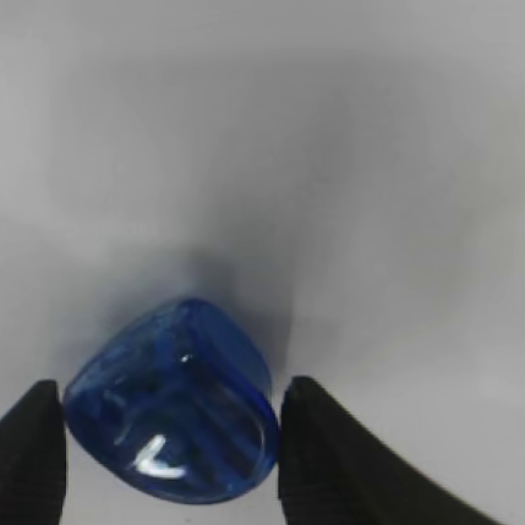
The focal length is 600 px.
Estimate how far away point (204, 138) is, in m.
0.106
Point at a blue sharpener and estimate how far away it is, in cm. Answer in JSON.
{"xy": [173, 417], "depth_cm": 11.6}
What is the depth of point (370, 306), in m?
0.122
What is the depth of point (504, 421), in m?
0.136
